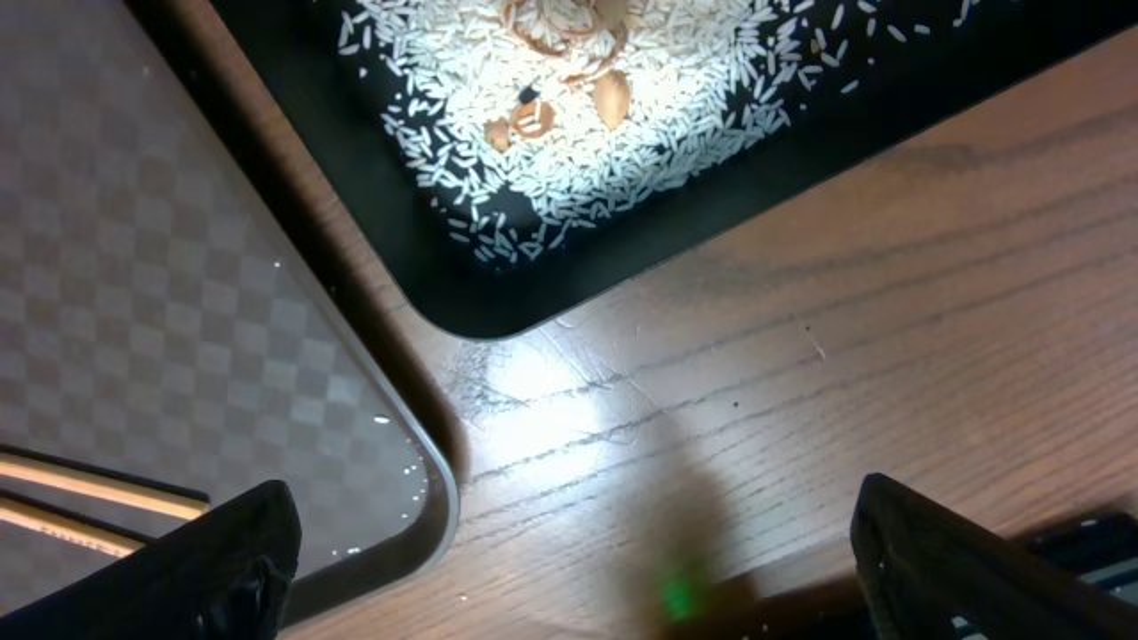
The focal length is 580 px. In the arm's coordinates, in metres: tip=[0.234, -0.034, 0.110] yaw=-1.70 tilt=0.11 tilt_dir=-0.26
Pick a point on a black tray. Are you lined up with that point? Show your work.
Black tray: at (484, 303)
Spot straight below the gripper: (560, 306)
Offset right in the image ≈ -0.025 m
Offset up in the image ≈ 0.006 m
Image right, in the arm's axes = (cos(yaw), sin(yaw)) = (cos(-1.70), sin(-1.70)) = (-0.129, -0.992)
Image up, in the arm's axes = (-sin(yaw), cos(yaw)) = (0.992, -0.129)
Move = offset right · image right + offset up · image up = -0.025 · (-0.129, -0.992) + 0.006 · (0.992, -0.129) = (0.009, 0.024) m
Goal = tip + move = (0.234, -0.034) + (0.009, 0.024) = (0.243, -0.010) m
Length of the move = √(0.009² + 0.024²) = 0.026 m
Lined up (within 0.02 m)? 0.026 ≥ 0.02, so no
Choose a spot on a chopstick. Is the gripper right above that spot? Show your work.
Chopstick: at (139, 491)
Spot straight below the gripper: (560, 306)
Offset right in the image ≈ -0.176 m
Offset up in the image ≈ -0.082 m
Image right, in the arm's axes = (cos(yaw), sin(yaw)) = (cos(-1.70), sin(-1.70)) = (-0.129, -0.992)
Image up, in the arm's axes = (-sin(yaw), cos(yaw)) = (0.992, -0.129)
Move = offset right · image right + offset up · image up = -0.176 · (-0.129, -0.992) + (-0.082) · (0.992, -0.129) = (-0.059, 0.185) m
Goal = tip + move = (0.234, -0.034) + (-0.059, 0.185) = (0.175, 0.151) m
Length of the move = √((-0.059)² + 0.185²) = 0.194 m
Lined up (within 0.02 m)? 0.194 ≥ 0.02, so no
